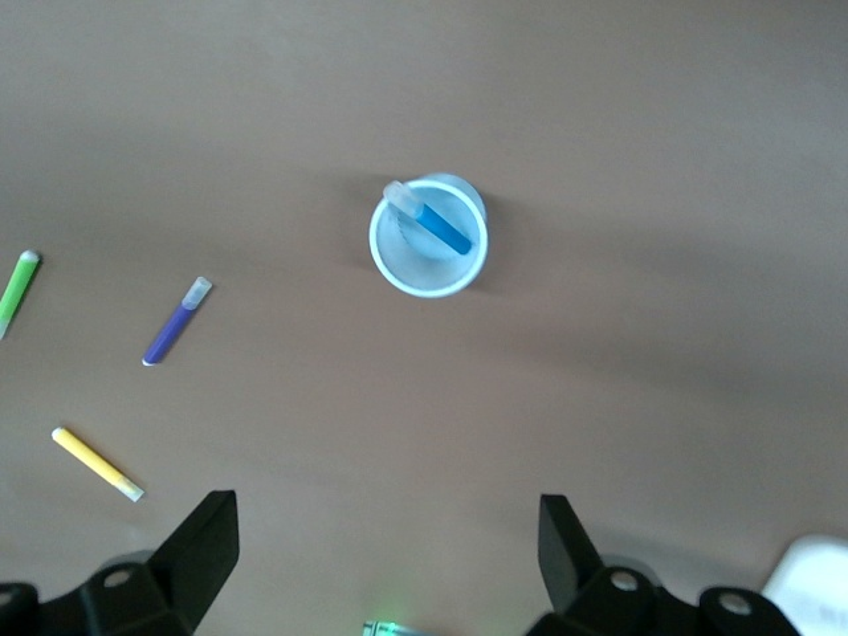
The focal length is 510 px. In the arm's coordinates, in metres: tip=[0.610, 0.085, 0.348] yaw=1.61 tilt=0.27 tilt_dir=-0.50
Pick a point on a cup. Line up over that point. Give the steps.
Cup: at (399, 272)
Where the gripper would land: (455, 284)
Gap right in the picture ≈ -0.047 m
Gap up in the picture ≈ 0.006 m
Picture right, in the arm's axes = (cos(yaw), sin(yaw)) = (cos(1.61), sin(1.61)) = (-0.039, 0.999)
Picture up, in the arm's axes = (-sin(yaw), cos(yaw)) = (-0.999, -0.039)
Move = gap right · picture right + gap up · picture up = -0.047 · (-0.039, 0.999) + 0.006 · (-0.999, -0.039) = (-0.004, -0.047) m
Target = tip + move = (0.610, 0.085) + (-0.004, -0.047) = (0.606, 0.038) m
Distance to move = √((-0.004)² + (-0.047)²) = 0.047 m
Lined up to begin with (within 0.02 m)? 0.047 ≥ 0.02, so no
